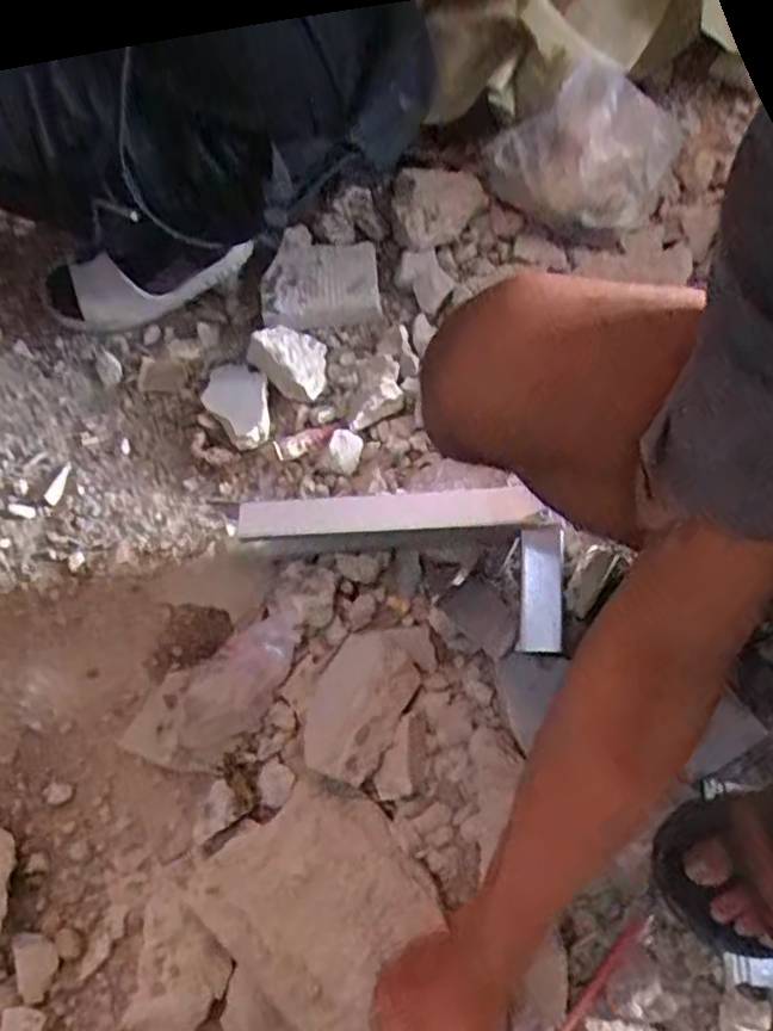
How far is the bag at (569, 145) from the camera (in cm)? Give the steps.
Edges: (631, 81), (526, 215)
Actual size ≈ 19.1 cm
Apparent size = sqrt((631 - 526)^2 + (215 - 81)^2) = 170 px
Focal length ≈ 720 px
Distance = focal length * actual size / apparent size = 720 * 19.1 / 170 = 80.9 cm
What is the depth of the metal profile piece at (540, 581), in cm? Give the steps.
Edges: (541, 525), (540, 655)
Actual size ≈ 10.9 cm
Apparent size = sqrt((541 - 540)^2 + (655 - 525)^2) = 130 px
Distance = focal length * actual size / apparent size = 720 * 10.9 / 130 = 60.4 cm
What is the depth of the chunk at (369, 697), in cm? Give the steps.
Edges: (412, 627), (326, 777)
Actual size ≈ 15.0 cm
Apparent size = sqrt((412 - 326)^2 + (777 - 627)^2) = 173 px
Distance = focal length * actual size / apparent size = 720 * 15.0 / 173 = 62.4 cm
